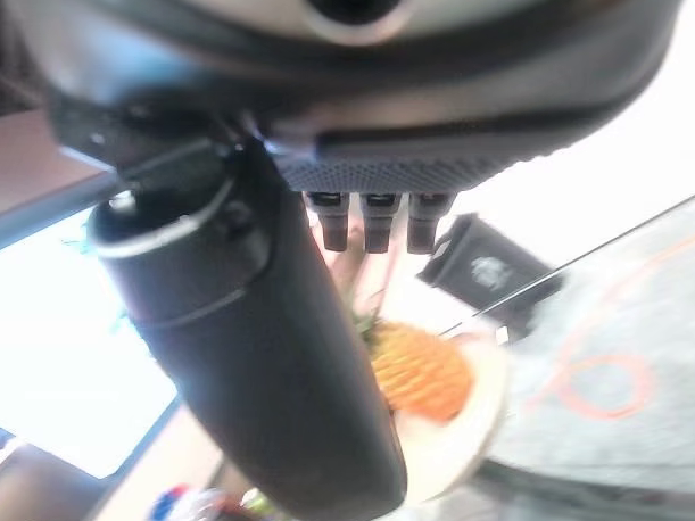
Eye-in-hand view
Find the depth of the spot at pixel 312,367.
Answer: 2.5 in
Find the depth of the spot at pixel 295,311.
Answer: 2.4 in
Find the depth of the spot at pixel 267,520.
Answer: 13.1 in
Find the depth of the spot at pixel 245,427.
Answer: 2.5 in
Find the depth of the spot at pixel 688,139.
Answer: 27.0 in
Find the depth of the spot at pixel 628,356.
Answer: 21.3 in
